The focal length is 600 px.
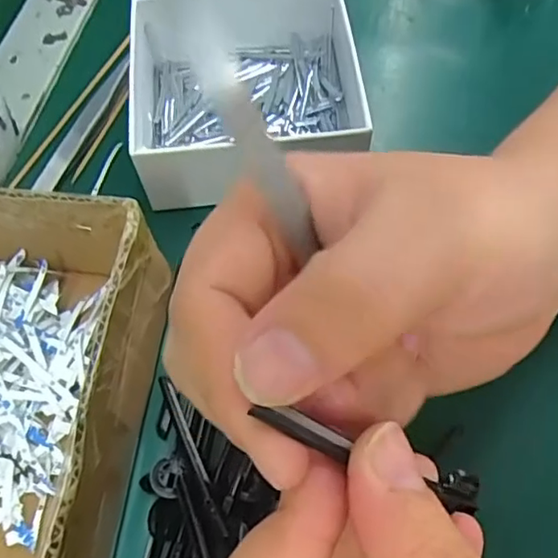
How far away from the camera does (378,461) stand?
112mm

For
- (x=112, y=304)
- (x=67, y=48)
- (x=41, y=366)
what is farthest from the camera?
(x=67, y=48)

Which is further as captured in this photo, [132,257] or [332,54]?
[332,54]

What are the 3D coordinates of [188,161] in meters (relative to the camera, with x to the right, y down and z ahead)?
(-0.038, -0.050, 0.253)

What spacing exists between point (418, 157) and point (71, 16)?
10.95 inches

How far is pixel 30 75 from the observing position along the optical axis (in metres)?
0.328

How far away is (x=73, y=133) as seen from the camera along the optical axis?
0.315m

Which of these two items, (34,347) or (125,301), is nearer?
(125,301)

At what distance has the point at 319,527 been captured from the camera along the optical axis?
0.109m

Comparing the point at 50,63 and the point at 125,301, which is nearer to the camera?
the point at 125,301

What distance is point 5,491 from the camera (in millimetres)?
226

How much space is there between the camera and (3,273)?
248 mm

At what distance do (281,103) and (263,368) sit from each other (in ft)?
0.728

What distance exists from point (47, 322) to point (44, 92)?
146 mm

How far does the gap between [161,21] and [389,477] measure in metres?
0.265

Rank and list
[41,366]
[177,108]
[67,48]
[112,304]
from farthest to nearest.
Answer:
[67,48]
[177,108]
[41,366]
[112,304]

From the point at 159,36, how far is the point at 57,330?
0.161 m

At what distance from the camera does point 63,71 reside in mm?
334

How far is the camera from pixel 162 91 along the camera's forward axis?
31.0cm

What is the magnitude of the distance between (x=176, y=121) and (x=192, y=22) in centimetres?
5.2

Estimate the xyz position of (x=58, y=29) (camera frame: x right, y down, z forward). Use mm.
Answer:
(-128, -145, 343)

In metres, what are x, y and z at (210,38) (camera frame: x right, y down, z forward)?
(-0.036, -0.127, 0.310)

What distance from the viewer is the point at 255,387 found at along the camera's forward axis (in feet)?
0.347
